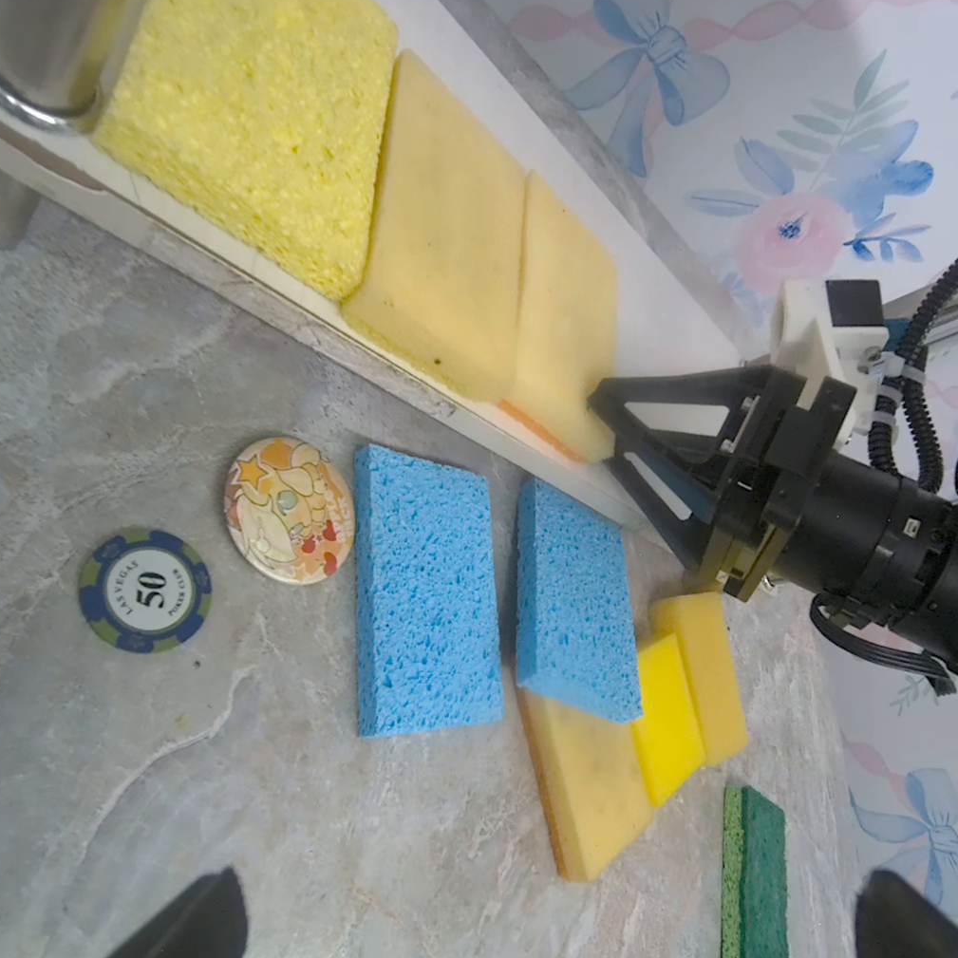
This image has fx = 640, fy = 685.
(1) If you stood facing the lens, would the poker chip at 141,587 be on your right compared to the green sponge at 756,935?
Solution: yes
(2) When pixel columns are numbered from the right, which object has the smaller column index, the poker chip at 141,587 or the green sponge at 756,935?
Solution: the green sponge
